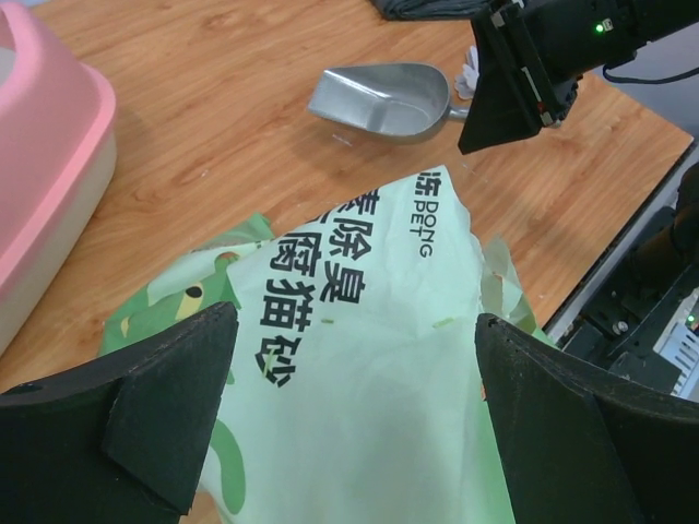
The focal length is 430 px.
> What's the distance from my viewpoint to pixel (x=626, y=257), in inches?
I'd say 17.7 in.
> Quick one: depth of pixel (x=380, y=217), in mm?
Pixel (x=380, y=217) sits about 241 mm away.
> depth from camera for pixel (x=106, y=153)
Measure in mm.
Approximately 377 mm.
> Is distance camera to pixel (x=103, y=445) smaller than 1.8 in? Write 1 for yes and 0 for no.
0
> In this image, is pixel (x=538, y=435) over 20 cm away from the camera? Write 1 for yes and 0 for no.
0
